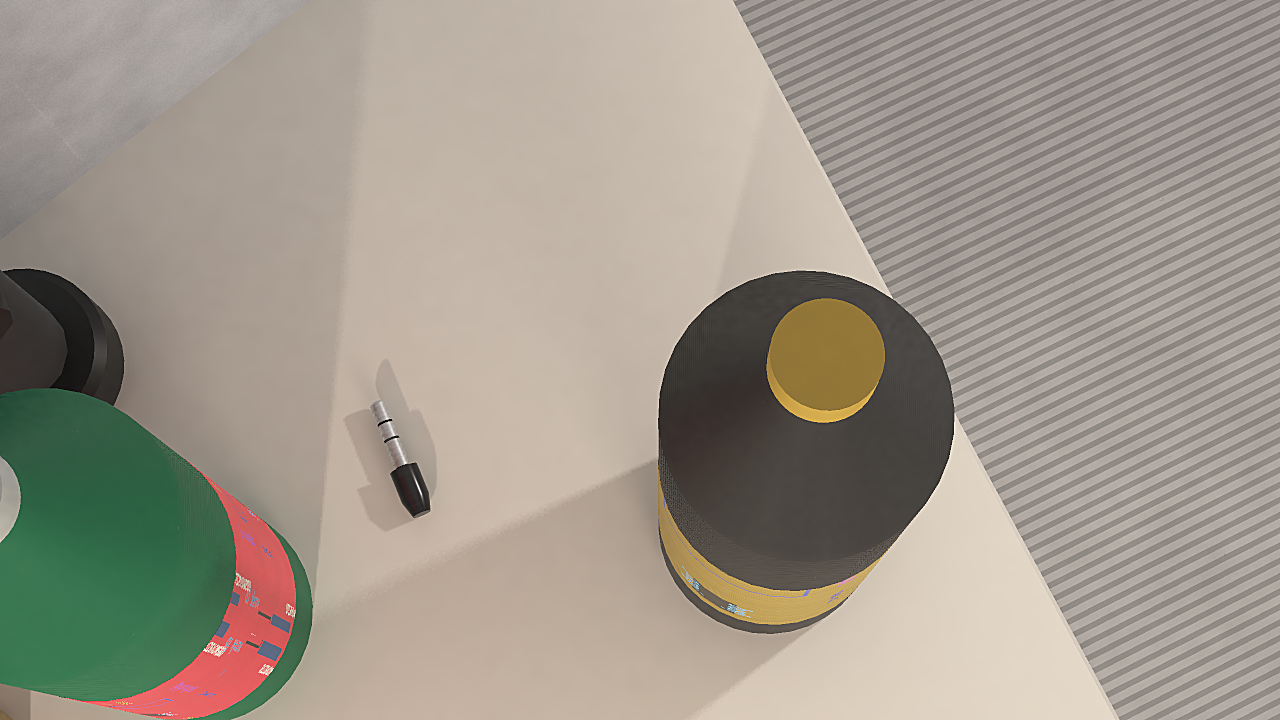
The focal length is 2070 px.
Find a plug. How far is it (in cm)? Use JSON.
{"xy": [404, 469], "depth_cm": 83.4}
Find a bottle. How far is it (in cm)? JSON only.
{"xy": [795, 446], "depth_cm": 56.4}
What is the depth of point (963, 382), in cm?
167.2
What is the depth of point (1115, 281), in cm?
168.9
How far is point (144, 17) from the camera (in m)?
0.80
